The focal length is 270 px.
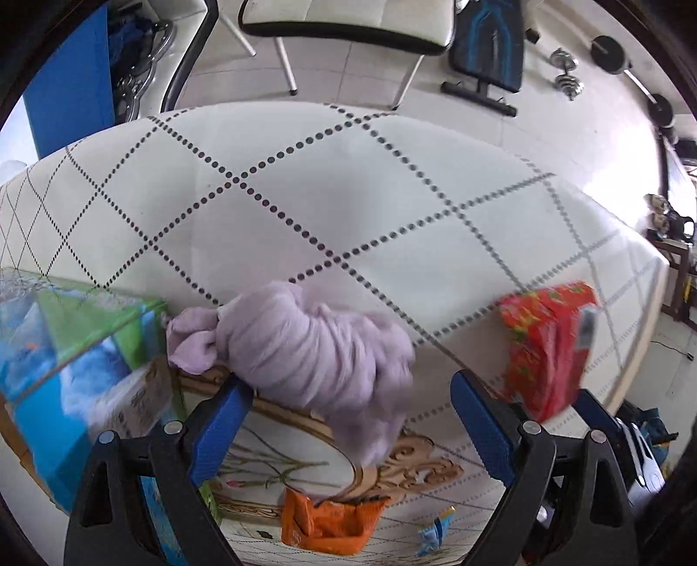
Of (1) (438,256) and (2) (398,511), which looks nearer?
(1) (438,256)

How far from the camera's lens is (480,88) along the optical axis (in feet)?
2.127

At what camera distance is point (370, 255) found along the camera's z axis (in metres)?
0.112

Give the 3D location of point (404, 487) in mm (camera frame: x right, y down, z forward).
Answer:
(41, 150, 164)

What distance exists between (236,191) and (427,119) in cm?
87.4

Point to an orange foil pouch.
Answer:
(331, 523)

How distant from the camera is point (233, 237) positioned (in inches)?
4.18

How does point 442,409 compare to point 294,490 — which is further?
point 294,490

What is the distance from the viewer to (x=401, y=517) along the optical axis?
0.183 metres

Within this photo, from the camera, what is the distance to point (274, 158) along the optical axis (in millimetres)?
97

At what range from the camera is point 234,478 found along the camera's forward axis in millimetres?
156

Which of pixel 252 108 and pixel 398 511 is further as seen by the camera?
pixel 398 511

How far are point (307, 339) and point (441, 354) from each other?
0.241 ft

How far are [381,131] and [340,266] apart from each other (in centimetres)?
6.2

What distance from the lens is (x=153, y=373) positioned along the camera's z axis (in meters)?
0.105

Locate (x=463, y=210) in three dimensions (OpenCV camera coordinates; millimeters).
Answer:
(50, -38, 107)

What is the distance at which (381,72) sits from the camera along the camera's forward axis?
2.162ft

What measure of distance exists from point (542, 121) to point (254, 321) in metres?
1.244
